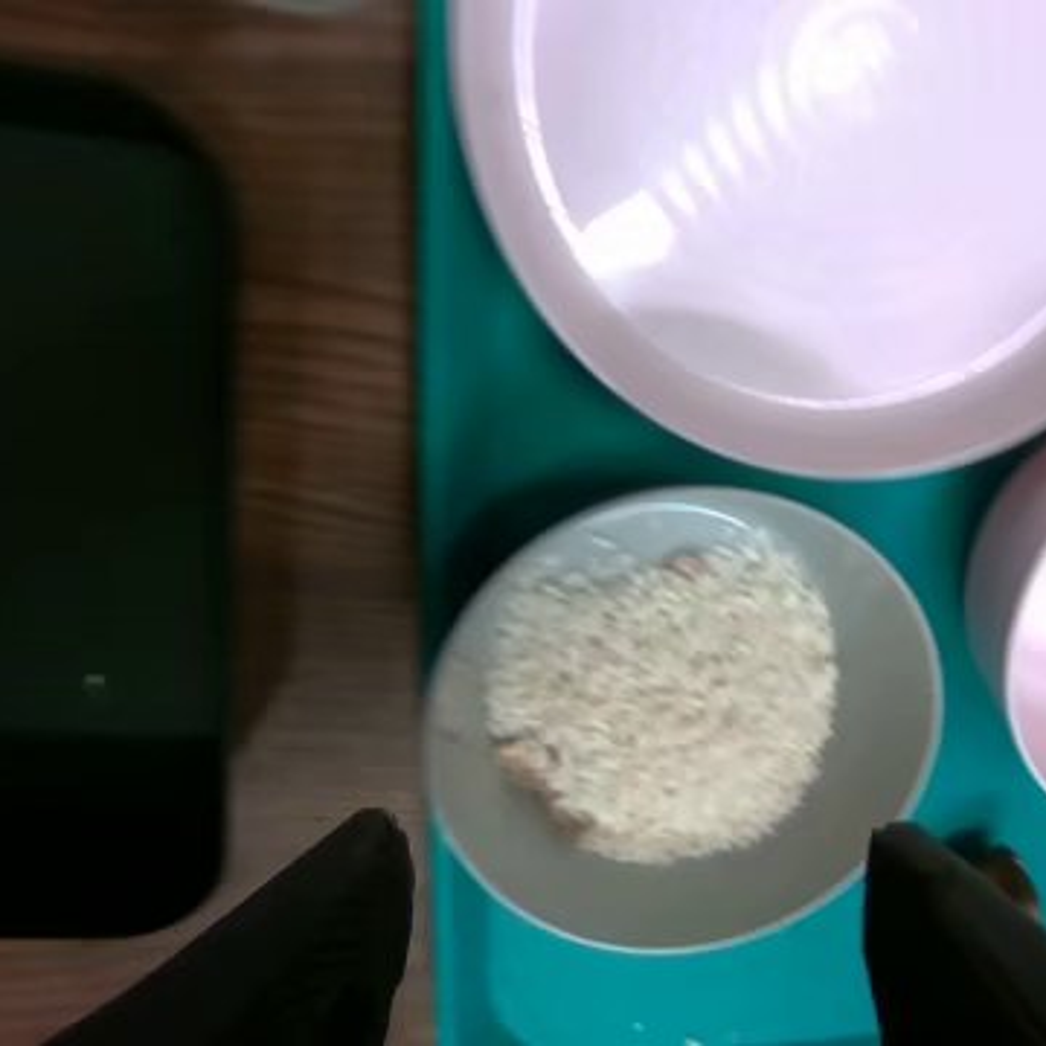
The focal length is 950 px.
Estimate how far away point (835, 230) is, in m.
0.23
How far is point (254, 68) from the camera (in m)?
0.20
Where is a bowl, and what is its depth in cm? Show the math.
Pixel: (687, 905)
Edge pixels: (428, 720), (939, 720)
Size in the image = 939 − 428 = 511 px
True size ≈ 11.9 cm
Depth = focal length × true size ÷ size in the image = 950 × 11.9 ÷ 511 = 22.1 cm
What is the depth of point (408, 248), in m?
0.22
